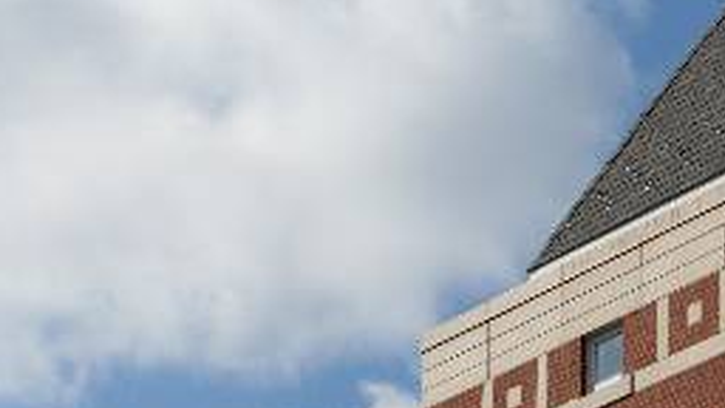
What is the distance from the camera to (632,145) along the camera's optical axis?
38.1 metres

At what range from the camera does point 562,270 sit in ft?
120

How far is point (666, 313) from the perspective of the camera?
1385 inches

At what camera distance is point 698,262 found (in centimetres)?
3496

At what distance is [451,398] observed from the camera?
37857 mm

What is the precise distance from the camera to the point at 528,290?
37.1m

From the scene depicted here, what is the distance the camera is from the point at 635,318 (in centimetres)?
3555

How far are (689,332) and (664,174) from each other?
256 centimetres

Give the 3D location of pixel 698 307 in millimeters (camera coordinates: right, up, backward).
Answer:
(3055, -940, -34824)

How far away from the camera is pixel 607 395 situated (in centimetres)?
3560

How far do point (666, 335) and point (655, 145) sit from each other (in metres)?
3.11

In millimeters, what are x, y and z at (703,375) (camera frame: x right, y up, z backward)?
(3078, -1544, -34493)

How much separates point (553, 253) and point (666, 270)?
2.55 metres

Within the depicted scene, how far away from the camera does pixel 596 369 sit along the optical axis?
36049 millimetres

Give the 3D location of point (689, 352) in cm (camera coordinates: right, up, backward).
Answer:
(297, -135, -3469)
